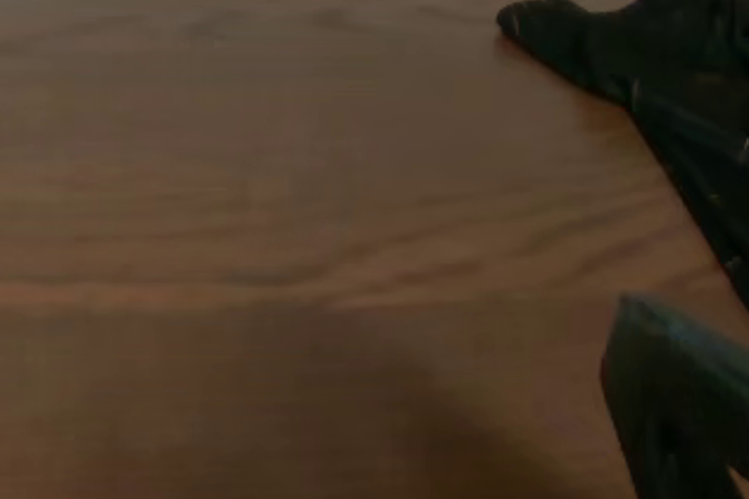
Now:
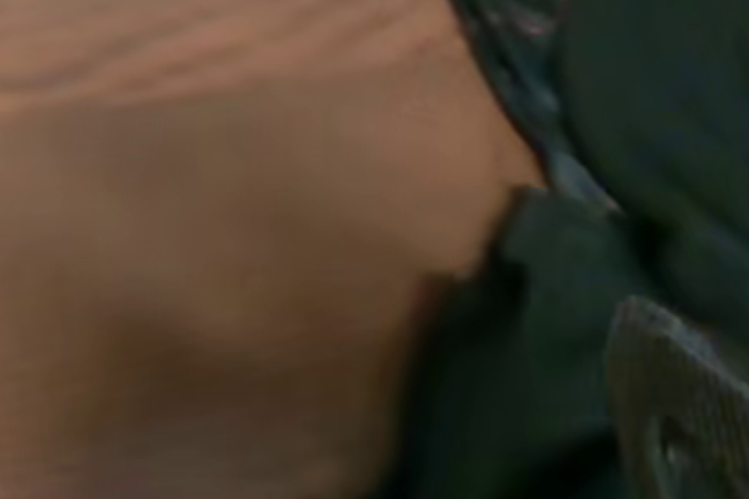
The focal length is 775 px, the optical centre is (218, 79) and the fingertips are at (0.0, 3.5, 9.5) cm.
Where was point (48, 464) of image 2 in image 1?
out of view
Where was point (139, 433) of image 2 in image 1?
out of view
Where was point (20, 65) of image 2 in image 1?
[260, 260]
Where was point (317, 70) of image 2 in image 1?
[559, 292]
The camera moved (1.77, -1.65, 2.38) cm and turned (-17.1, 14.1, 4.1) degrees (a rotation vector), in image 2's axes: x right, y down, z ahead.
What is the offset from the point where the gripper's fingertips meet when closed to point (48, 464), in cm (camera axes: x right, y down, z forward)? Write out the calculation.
Same point in image 1: out of view, so can't triangulate
Estimated depth ~ 22.3 cm
Right of the camera = (x - centre x) * depth / focal length = (48 - 218) * 22.3 / 775 = -4.9 cm
Down from the camera = (y - centre y) * depth / focal length = (464 - 79) * 22.3 / 775 = 11.1 cm
From the fingertips = (right, down, depth) - fingertips = (-4.9, 11.1, 22.3) - (0.0, 3.5, 9.5) = (-4.9, 7.6, 12.8) cm
Between the fingers? no
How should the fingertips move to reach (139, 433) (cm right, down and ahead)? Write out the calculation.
Same point in image 1: out of view, so can't triangulate
Estimated depth ~ 23.1 cm
Right of the camera = (x - centre x) * depth / focal length = (139 - 218) * 23.1 / 775 = -2.4 cm
Down from the camera = (y - centre y) * depth / focal length = (433 - 79) * 23.1 / 775 = 10.6 cm
From the fingertips = (right, down, depth) - fingertips = (-2.4, 10.6, 23.1) - (0.0, 3.5, 9.5) = (-2.4, 7.1, 13.6) cm
Between the fingers? no
